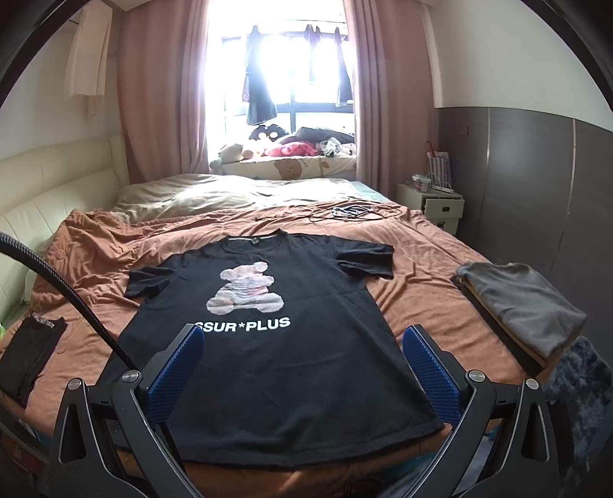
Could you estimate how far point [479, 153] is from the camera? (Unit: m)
1.245

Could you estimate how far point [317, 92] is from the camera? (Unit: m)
1.944

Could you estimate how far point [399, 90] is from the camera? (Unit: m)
1.417

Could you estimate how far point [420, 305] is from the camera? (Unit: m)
0.454

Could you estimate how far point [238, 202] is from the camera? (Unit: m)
1.167

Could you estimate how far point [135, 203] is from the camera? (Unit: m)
1.132

